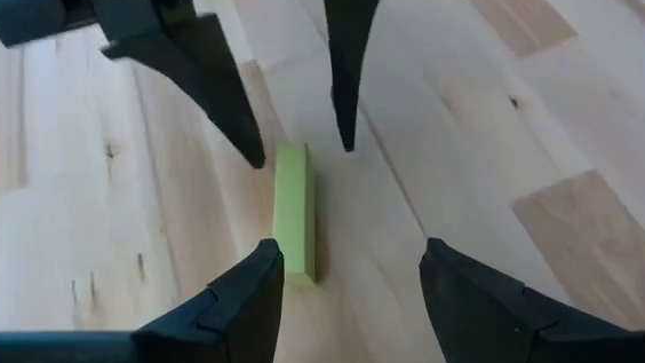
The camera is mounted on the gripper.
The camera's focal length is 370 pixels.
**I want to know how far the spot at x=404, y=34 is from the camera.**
About 23.3 cm from the camera.

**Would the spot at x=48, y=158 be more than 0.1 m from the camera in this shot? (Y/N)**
Y

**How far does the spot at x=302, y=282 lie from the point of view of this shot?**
Its depth is about 16.9 cm.

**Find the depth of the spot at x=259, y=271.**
Around 8.2 cm.

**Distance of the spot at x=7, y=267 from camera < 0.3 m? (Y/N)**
Y

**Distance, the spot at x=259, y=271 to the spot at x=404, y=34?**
My estimate is 19.7 cm.

